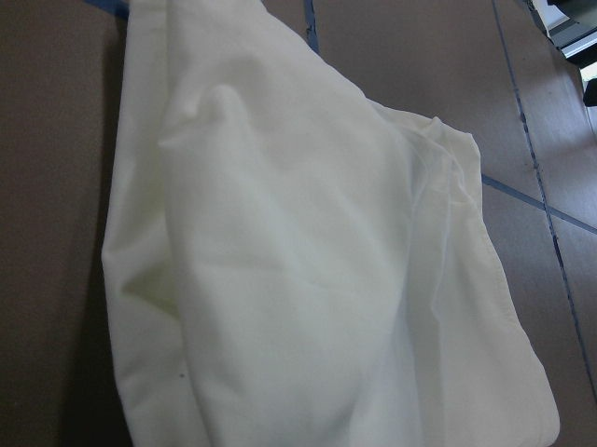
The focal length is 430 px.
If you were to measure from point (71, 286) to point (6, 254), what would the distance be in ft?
0.076

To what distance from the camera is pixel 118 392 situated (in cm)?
15.6

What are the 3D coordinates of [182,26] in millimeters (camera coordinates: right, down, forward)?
(-50, -86, 187)

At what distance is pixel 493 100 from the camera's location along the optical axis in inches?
20.64

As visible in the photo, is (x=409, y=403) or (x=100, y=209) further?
(x=409, y=403)

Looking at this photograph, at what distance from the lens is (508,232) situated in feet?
1.440

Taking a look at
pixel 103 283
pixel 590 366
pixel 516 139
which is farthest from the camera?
pixel 516 139

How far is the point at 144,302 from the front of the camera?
0.164m

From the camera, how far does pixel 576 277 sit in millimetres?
540

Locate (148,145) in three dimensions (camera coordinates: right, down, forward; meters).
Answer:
(-0.063, -0.034, 0.183)

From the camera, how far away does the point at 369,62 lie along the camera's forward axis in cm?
34.8

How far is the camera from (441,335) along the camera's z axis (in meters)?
0.294

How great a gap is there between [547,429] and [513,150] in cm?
32.7

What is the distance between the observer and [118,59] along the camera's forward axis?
19.5 cm

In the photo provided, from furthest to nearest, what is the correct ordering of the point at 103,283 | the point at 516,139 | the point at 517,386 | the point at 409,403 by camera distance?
the point at 516,139, the point at 517,386, the point at 409,403, the point at 103,283

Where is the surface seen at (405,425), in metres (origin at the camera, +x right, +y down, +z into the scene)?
(0.057, 0.107, 0.233)

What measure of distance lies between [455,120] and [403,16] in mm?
112

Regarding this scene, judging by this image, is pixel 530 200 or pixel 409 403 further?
pixel 530 200

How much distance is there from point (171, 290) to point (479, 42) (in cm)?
54.0

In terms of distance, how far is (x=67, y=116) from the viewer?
0.565 feet

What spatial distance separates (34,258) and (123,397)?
0.058m

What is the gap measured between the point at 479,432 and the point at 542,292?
0.226 meters

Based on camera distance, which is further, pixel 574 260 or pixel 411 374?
pixel 574 260
